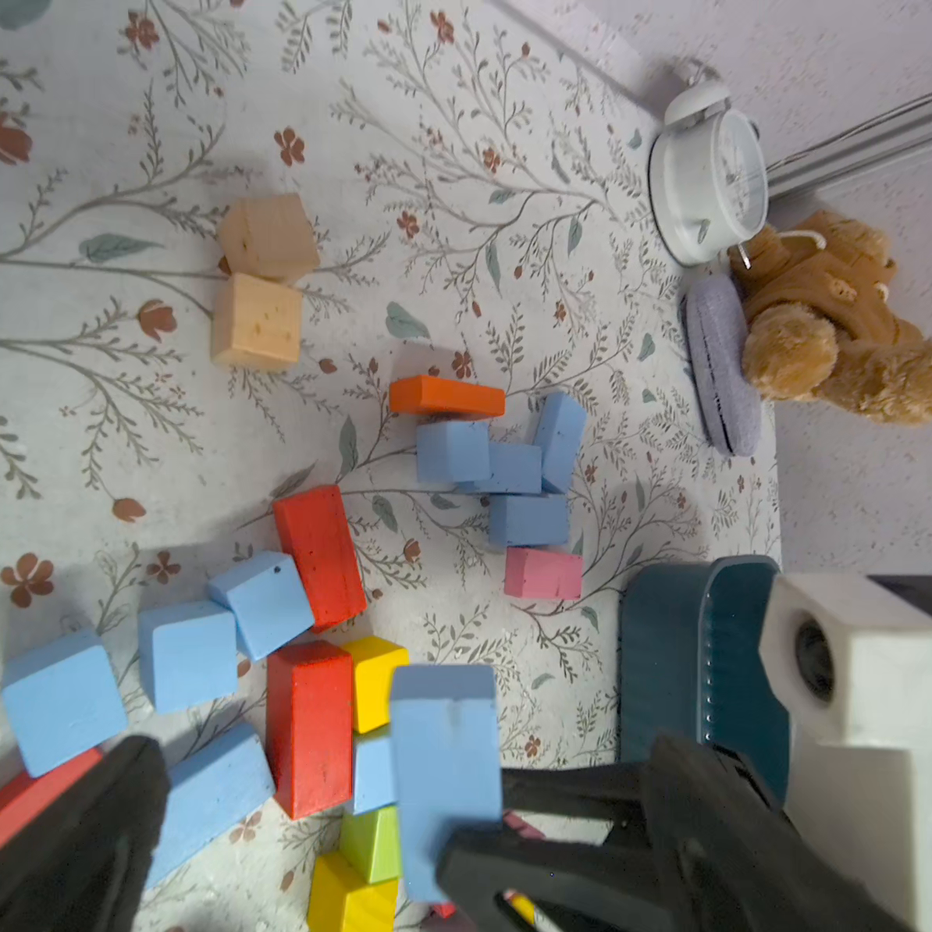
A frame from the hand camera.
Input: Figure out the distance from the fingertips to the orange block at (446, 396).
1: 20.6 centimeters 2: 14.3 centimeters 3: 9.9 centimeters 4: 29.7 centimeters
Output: 1
